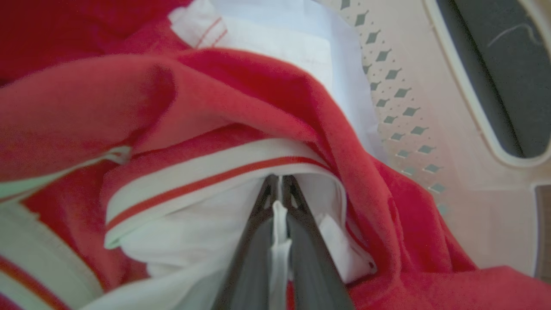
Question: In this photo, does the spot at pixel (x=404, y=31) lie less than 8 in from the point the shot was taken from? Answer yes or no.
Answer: Yes.

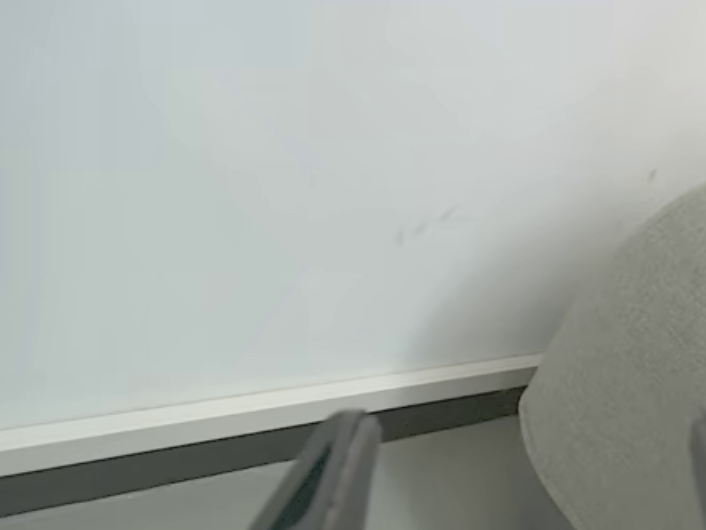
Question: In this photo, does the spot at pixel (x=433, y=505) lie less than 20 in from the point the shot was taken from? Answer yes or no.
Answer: No.

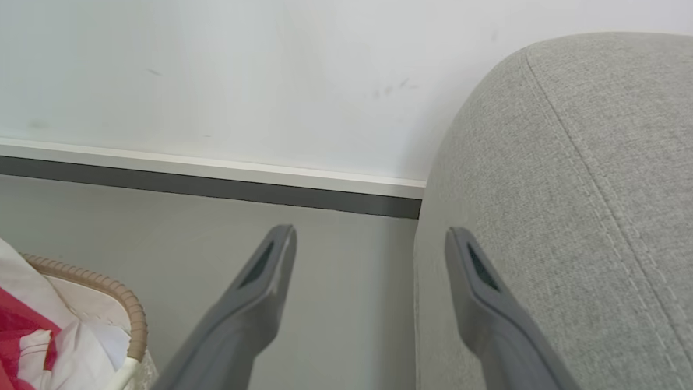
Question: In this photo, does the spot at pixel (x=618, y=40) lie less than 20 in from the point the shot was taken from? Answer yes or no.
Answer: Yes.

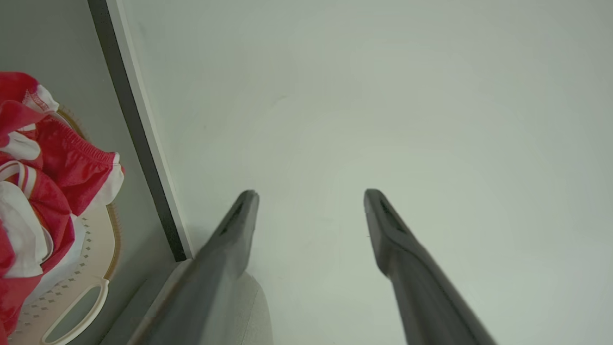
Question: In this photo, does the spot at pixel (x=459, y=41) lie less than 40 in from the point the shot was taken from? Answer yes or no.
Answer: Yes.

